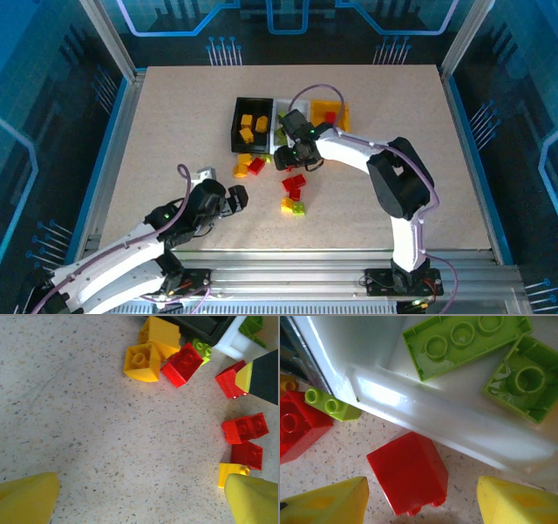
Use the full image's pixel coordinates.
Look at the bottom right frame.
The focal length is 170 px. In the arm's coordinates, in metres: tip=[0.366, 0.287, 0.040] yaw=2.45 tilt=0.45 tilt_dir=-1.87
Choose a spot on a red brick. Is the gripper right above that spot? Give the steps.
Red brick: at (408, 472)
Going straight down, the gripper lands at: (422, 484)
Gap right in the image ≈ -0.007 m
Gap up in the image ≈ 0.007 m
Image right, in the arm's axes = (cos(yaw), sin(yaw)) = (cos(2.45), sin(2.45)) = (-0.770, 0.638)
Image up, in the arm's axes = (-sin(yaw), cos(yaw)) = (-0.638, -0.770)
Move = gap right · image right + gap up · image up = -0.007 · (-0.770, 0.638) + 0.007 · (-0.638, -0.770) = (0.001, -0.010) m
Goal = tip + move = (0.366, 0.287) + (0.001, -0.010) = (0.367, 0.277) m
Distance to move = √(0.001² + (-0.010)²) = 0.010 m
Lined up (within 0.02 m)? 0.010 < 0.02, so yes
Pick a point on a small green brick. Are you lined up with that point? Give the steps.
Small green brick: at (332, 405)
Going straight down, the gripper lands at: (422, 484)
Gap right in the image ≈ -0.059 m
Gap up in the image ≈ 0.045 m
Image right, in the arm's axes = (cos(yaw), sin(yaw)) = (cos(2.45), sin(2.45)) = (-0.770, 0.638)
Image up, in the arm's axes = (-sin(yaw), cos(yaw)) = (-0.638, -0.770)
Move = gap right · image right + gap up · image up = -0.059 · (-0.770, 0.638) + 0.045 · (-0.638, -0.770) = (0.017, -0.072) m
Goal = tip + move = (0.366, 0.287) + (0.017, -0.072) = (0.383, 0.215) m
Distance to move = √(0.017² + (-0.072)²) = 0.074 m
Lined up (within 0.02 m)? 0.074 ≥ 0.02, so no
